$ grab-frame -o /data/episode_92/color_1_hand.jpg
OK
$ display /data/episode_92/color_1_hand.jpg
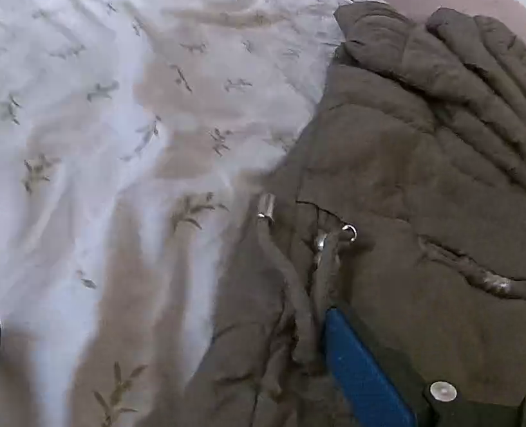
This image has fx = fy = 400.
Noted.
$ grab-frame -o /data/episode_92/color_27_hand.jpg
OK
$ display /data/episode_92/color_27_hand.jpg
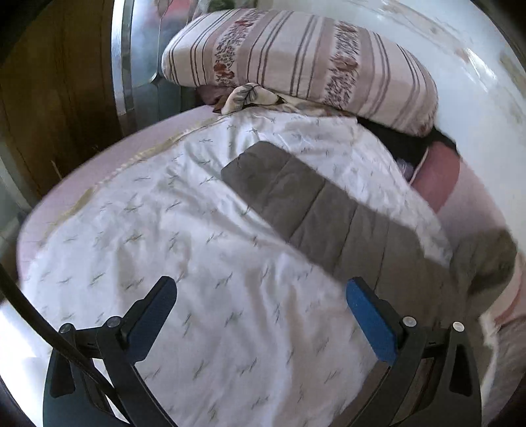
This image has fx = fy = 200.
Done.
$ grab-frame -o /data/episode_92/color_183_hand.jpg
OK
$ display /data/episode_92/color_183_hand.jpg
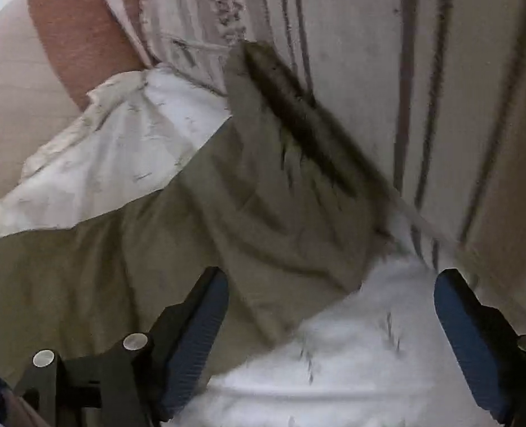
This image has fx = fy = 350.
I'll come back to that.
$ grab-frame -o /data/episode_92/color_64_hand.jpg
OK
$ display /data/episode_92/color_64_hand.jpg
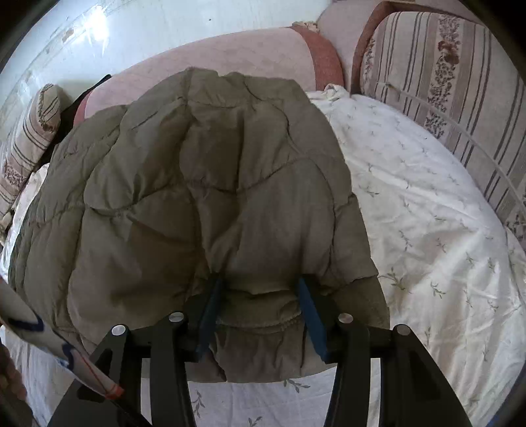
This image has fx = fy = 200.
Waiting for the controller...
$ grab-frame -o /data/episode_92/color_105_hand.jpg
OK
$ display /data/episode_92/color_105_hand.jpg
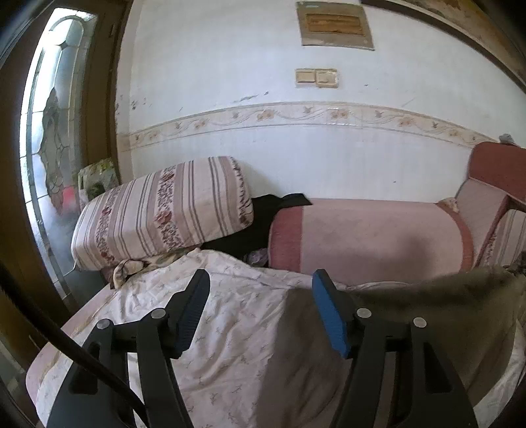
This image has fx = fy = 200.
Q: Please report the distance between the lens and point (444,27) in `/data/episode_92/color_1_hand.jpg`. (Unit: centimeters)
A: 39.8
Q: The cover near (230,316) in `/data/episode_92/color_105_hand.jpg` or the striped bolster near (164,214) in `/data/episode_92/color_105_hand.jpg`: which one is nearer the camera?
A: cover
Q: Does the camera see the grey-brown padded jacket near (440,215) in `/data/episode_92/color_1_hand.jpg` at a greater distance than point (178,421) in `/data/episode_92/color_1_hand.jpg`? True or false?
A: True
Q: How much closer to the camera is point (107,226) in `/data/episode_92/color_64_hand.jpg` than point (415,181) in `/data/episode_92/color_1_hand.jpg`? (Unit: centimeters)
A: 11.7
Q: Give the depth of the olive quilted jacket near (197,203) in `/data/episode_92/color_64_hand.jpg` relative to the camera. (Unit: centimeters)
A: 12.2
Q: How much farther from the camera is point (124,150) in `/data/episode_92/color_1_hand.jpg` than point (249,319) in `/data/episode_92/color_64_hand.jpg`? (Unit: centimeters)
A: 5.8
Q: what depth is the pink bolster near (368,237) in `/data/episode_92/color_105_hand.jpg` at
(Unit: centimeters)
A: 55.3
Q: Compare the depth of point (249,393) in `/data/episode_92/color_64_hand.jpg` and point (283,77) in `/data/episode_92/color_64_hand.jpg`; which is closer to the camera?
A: point (249,393) in `/data/episode_92/color_64_hand.jpg`
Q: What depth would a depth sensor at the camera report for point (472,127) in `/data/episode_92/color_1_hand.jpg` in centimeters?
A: 30.0
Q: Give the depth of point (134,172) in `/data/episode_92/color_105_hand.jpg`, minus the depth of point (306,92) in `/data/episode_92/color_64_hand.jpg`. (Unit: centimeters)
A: 57.4
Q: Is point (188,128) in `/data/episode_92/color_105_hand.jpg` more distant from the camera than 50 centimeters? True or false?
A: True
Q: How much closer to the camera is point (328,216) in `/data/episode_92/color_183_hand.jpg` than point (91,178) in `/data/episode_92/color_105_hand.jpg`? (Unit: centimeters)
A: 53.4
